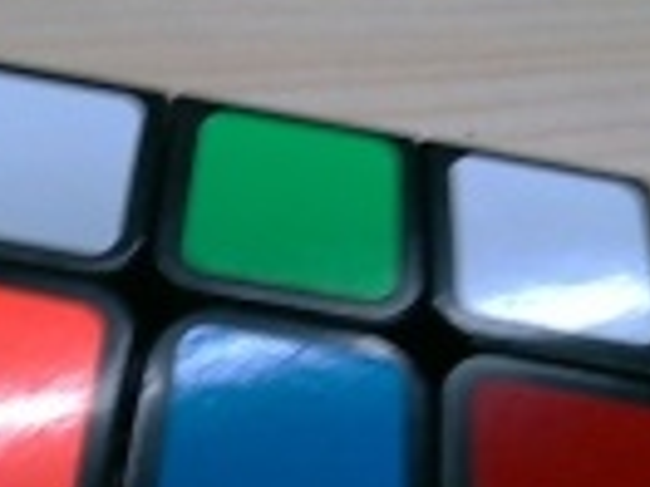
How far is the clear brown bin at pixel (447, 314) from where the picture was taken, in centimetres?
No clear brown bin visible
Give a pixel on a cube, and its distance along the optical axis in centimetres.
(273, 479), 6.6 centimetres
